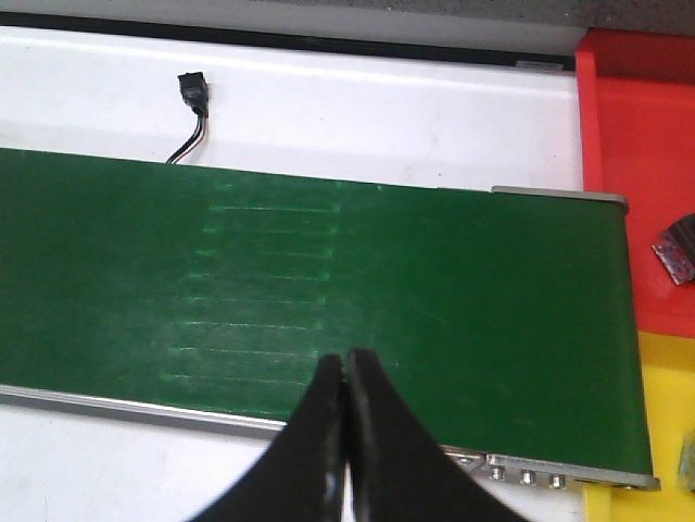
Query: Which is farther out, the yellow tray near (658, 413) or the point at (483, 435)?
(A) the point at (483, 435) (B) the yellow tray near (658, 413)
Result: (B)
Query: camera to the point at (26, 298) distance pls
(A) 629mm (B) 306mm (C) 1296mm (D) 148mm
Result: (B)
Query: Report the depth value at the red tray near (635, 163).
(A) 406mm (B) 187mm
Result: (A)
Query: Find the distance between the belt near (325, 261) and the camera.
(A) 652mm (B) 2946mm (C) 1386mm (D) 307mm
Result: (D)
